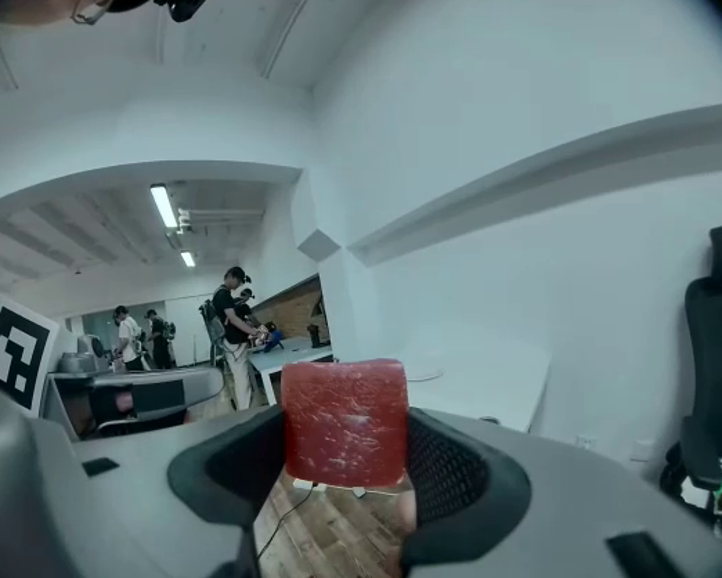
**Question:** What distance separates the surface at x=446, y=217 from the camera?
**Answer:** 0.963 m

**Question:** how far is the meat at x=342, y=422 from the surface at x=423, y=350 in real life
**Answer:** 1.115 m

**Question:** So how far away from us is the surface at x=414, y=286 in this picture?
**Answer:** 1.173 m

